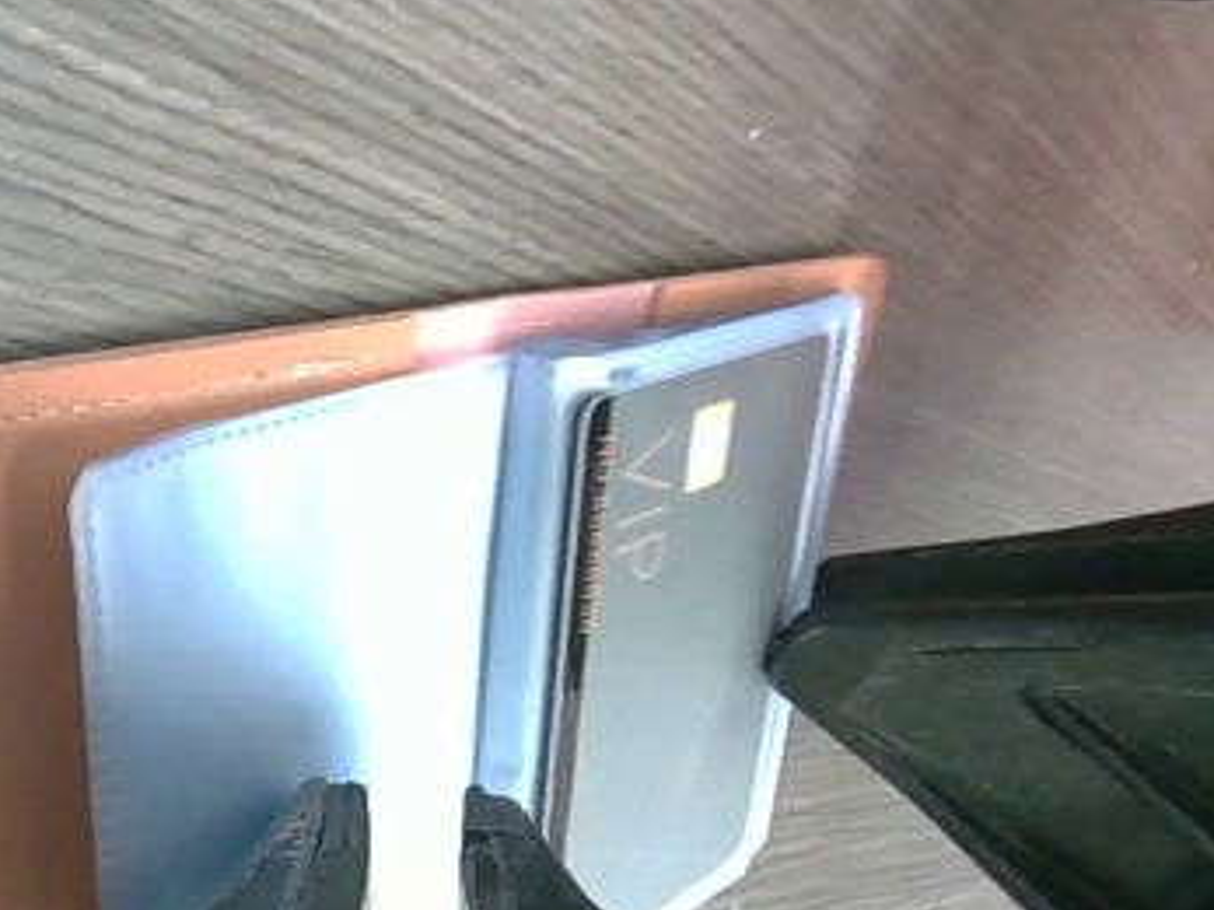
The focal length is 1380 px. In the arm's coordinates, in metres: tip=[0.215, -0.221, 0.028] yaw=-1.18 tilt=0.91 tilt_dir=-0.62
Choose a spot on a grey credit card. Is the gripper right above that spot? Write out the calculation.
Grey credit card: at (690, 505)
Going straight down, the gripper lands at: (344, 786)
Gap right in the picture ≈ 0.056 m
Gap up in the picture ≈ 0.020 m
Picture right, in the arm's axes = (cos(yaw), sin(yaw)) = (cos(-1.18), sin(-1.18)) = (0.381, -0.925)
Picture up, in the arm's axes = (-sin(yaw), cos(yaw)) = (0.925, 0.381)
Move = gap right * picture right + gap up * picture up = 0.056 * (0.381, -0.925) + 0.020 * (0.925, 0.381) = (0.040, -0.044) m
Target = tip + move = (0.215, -0.221) + (0.040, -0.044) = (0.255, -0.265) m
Distance to move = sqrt(0.040^2 + (-0.044)^2) = 0.059 m
Lined up (within 0.02 m)? 0.059 >= 0.02, so no
